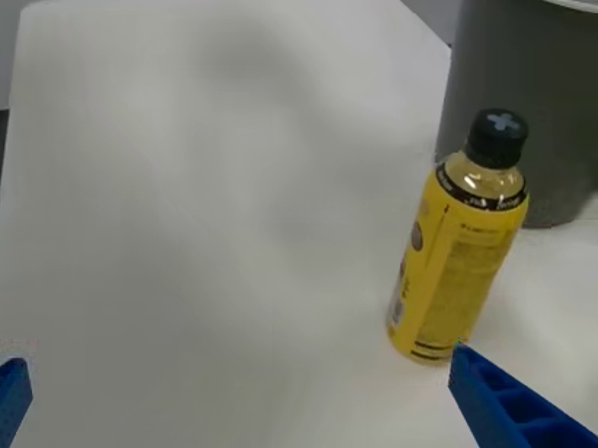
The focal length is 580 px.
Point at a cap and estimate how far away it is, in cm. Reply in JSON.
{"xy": [496, 138], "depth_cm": 31.6}
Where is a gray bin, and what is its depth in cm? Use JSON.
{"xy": [528, 19], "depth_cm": 41.7}
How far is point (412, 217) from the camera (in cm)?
56.0
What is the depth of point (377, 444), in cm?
39.6
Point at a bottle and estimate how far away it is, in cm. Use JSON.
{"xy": [466, 220], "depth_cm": 34.0}
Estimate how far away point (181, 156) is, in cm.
62.7
